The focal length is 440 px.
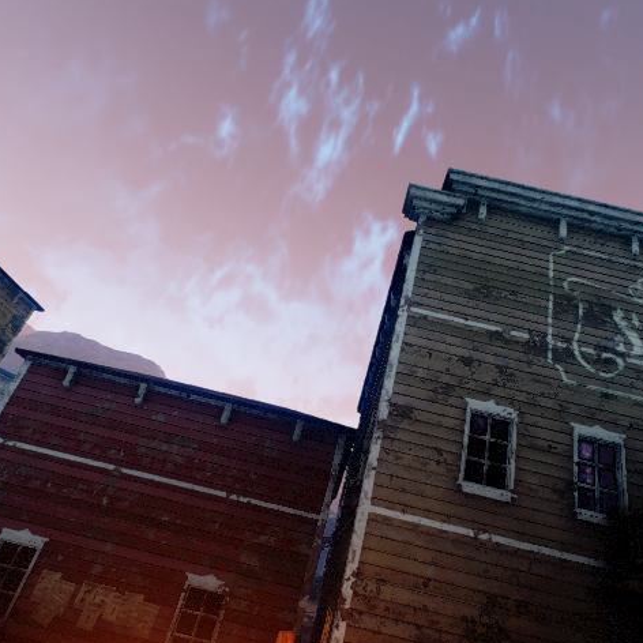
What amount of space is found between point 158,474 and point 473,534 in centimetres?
694

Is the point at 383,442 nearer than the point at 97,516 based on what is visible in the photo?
Yes

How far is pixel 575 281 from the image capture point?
30.6 ft

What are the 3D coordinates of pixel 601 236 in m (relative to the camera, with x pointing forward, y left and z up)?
(10.01, -6.60, 1.98)

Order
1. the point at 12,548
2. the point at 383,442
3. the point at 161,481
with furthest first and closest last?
1. the point at 12,548
2. the point at 161,481
3. the point at 383,442

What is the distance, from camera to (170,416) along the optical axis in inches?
417

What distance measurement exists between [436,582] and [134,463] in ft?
23.4

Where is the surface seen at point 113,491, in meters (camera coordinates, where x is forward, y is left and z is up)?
(9.68, 4.56, -3.78)

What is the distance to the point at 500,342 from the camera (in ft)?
27.8

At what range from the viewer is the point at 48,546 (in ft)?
29.8

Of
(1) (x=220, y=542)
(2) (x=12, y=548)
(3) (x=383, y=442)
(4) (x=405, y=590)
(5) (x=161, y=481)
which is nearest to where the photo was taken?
(4) (x=405, y=590)

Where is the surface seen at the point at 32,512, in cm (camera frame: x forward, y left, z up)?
(945, 615, -412)

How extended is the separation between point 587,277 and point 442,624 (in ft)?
25.2

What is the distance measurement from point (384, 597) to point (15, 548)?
11.0m

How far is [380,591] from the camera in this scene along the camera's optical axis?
618 cm

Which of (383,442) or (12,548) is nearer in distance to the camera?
(383,442)

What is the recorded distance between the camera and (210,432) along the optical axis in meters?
10.4

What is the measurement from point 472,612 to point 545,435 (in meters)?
3.29

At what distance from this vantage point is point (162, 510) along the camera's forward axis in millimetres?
9485

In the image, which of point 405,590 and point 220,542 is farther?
point 220,542

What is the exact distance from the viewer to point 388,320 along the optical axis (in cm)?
1267

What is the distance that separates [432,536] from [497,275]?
5607 millimetres

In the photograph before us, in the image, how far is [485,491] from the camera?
6.91m
